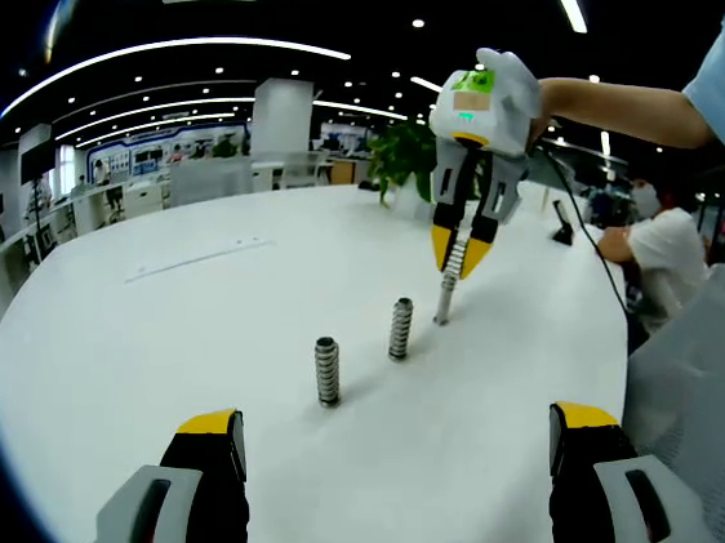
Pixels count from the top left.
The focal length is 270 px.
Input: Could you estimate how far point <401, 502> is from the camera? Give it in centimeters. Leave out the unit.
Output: 11.6
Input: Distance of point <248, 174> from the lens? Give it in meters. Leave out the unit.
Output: 1.257
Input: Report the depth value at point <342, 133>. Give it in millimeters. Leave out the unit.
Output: 5770
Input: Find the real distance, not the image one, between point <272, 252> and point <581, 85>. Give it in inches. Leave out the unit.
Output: 19.6
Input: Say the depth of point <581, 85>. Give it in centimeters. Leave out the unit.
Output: 16.6
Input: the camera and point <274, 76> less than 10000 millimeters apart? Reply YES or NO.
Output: YES
